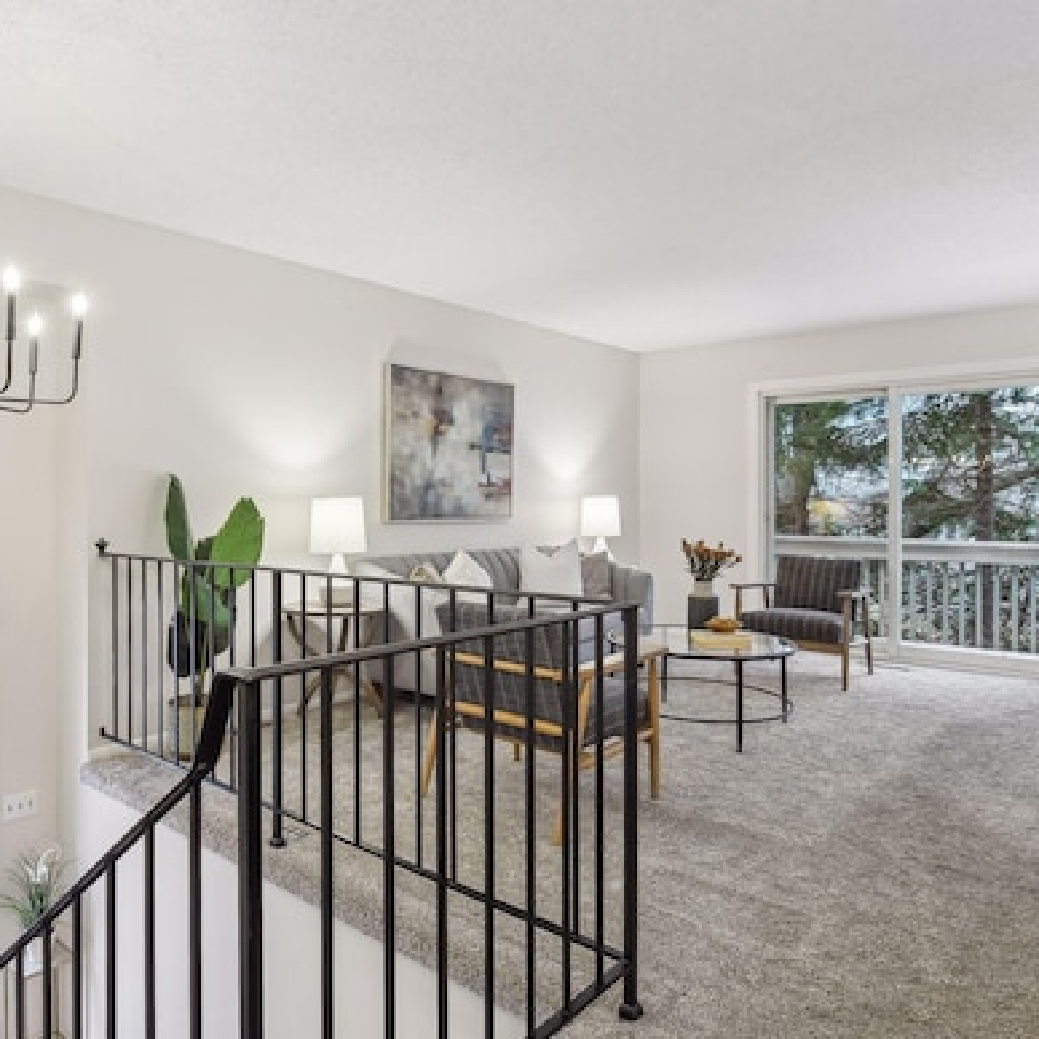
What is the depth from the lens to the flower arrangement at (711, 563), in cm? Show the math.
Opposite edges: (683, 558), (742, 558)
Physical size across the view ≈ 35.0 cm
Apparent size = 742 - 683 = 59 px
Focal length ≈ 850 px
Distance = focal length * physical size / apparent size = 850 * 35.0 / 59 = 504.2 cm
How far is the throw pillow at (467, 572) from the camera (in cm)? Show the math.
Opposite edges: (441, 576), (491, 576)
Physical size across the view ≈ 27.9 cm
Apparent size = 491 - 441 = 50 px
Distance = focal length * physical size / apparent size = 850 * 27.9 / 50 = 474.3 cm
